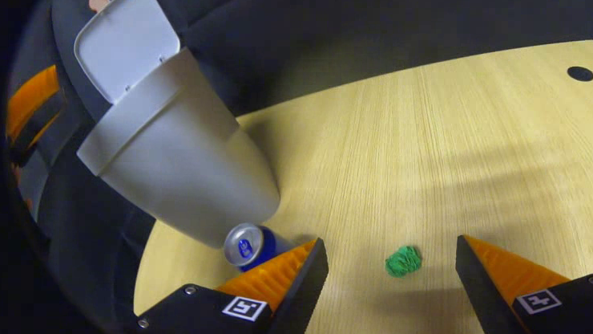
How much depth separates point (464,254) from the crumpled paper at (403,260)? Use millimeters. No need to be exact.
approximately 130 millimetres
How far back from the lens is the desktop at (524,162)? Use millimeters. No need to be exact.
approximately 229 millimetres
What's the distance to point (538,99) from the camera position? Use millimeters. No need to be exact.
approximately 251 millimetres
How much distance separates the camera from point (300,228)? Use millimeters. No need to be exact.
approximately 383 millimetres
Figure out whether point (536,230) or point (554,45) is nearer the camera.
point (536,230)
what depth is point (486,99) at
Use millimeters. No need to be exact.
approximately 314 millimetres
